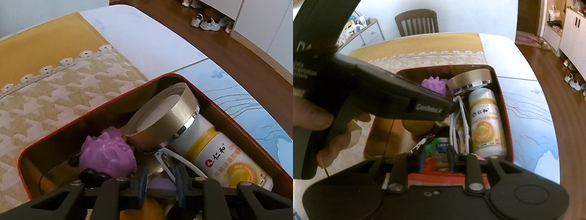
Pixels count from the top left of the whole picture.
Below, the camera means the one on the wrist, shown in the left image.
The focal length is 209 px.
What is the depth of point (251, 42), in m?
1.71
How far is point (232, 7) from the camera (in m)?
1.68
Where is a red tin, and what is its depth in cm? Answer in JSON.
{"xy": [242, 136], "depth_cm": 18.4}
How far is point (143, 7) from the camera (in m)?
2.05
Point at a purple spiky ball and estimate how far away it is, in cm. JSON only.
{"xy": [107, 154], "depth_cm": 16.2}
